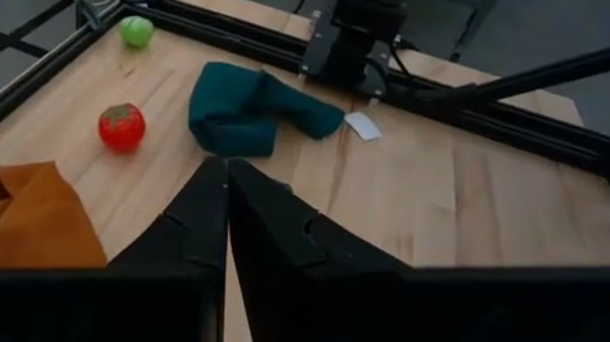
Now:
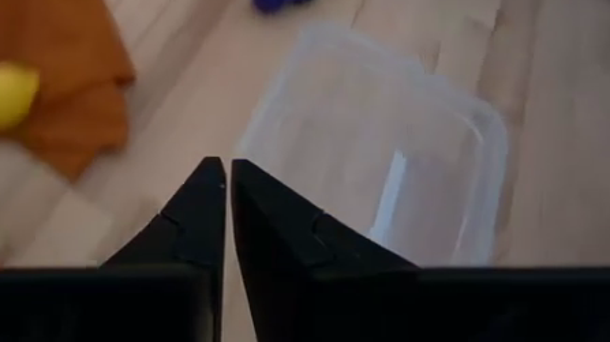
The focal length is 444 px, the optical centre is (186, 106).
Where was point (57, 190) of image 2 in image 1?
out of view
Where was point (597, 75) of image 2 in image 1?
[564, 245]
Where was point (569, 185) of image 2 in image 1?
out of view
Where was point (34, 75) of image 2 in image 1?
hidden
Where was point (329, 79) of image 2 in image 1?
hidden
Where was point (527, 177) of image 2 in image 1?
out of view
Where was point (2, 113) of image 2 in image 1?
out of view
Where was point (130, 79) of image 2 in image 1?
hidden
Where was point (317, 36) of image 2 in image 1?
hidden
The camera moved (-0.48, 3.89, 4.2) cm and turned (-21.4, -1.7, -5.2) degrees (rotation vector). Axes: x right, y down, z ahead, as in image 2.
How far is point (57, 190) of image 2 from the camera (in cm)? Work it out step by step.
Same point in image 1: out of view, so can't triangulate
Depth ~ 32.5 cm
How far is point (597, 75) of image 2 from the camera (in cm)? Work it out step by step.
Same point in image 1: (564, 245)
Lens distortion: small
With the camera's turn undone = (564, 245) rotated by (21.4, 1.7, 5.2) degrees = (558, 109)
Disparity in x = 558 - 597 = -39 px
Pixels from centre = 558 - 186 = 372 px
Depth = (focal length * move right - pixels from centre * move ahead) / disparity = (444 * (-0.48) - 372 * 4.2) / (-39) = (-213.12 - 1562.4) / (-39) = -1775.52 / (-39) = 45.5 cm
